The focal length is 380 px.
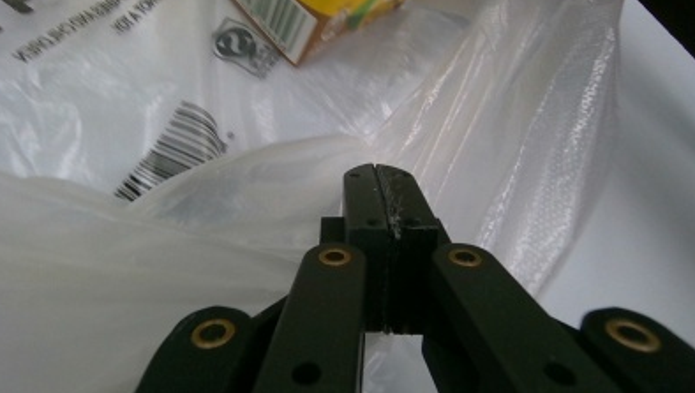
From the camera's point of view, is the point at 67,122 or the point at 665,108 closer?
the point at 67,122

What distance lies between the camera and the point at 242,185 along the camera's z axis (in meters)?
0.096

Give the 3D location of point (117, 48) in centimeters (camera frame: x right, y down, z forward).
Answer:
(-6.4, -4.1, 10.4)

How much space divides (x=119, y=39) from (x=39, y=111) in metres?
0.030

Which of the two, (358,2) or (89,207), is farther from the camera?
(358,2)

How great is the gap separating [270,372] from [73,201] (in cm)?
7.0

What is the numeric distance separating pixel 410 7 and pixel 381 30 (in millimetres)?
20

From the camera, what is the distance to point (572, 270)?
146 mm

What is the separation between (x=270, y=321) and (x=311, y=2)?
0.084 metres

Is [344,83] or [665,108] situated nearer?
[344,83]

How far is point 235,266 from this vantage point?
8.8 centimetres

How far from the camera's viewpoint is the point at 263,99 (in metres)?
0.116

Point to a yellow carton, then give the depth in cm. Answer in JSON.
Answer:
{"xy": [316, 11], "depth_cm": 10.5}

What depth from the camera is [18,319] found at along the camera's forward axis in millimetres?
78

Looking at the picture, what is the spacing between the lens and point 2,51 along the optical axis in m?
0.091

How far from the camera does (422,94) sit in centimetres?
13.9

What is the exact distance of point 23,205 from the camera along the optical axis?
0.083m

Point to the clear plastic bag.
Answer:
[140,245]

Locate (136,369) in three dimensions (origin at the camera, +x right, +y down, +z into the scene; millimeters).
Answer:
(-41, 33, 73)
